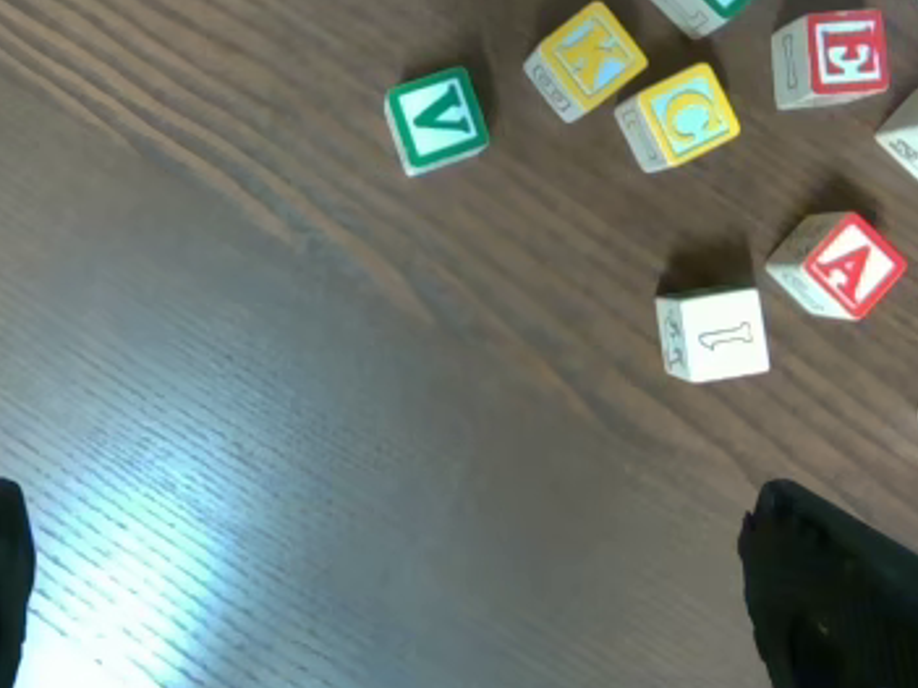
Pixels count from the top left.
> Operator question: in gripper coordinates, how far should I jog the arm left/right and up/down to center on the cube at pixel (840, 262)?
Right 0.167 m; down 0.073 m
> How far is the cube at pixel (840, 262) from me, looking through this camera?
0.306 m
